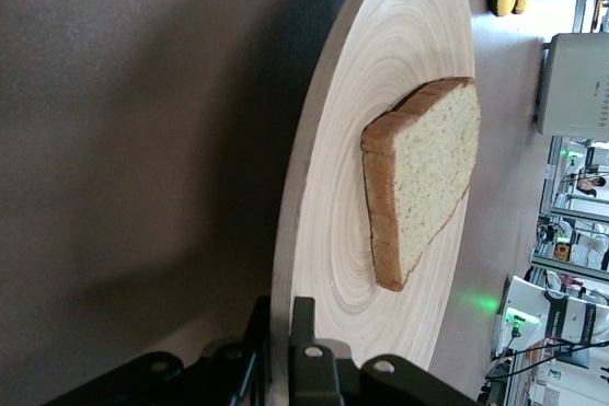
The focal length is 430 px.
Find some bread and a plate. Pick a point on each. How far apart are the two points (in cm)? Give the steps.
Bread: at (422, 185), depth ≈ 26.8 cm
Plate: at (329, 273), depth ≈ 21.9 cm
Offset in the image plane ≈ 7.5 cm
Depth offset = 26.8 − 21.9 = 4.9 cm
Distance = √(offset in the image plane² + depth offset²) = √(7.5² + 4.9²) = 9.0 cm
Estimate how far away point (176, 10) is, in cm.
14.9
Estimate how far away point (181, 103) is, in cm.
15.7
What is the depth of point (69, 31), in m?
0.121
